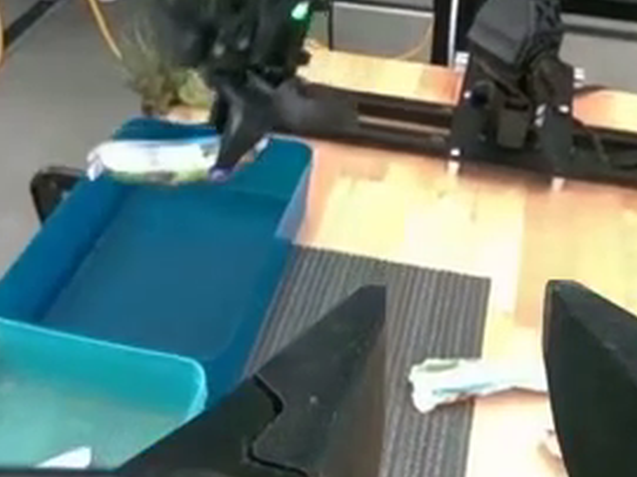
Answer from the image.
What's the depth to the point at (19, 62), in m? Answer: Somewhere near 2.513m.
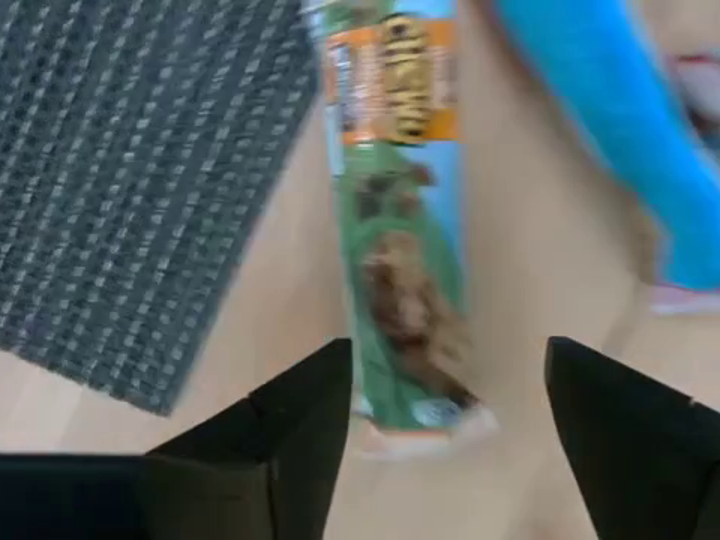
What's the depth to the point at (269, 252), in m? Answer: Somewhere near 0.149m.
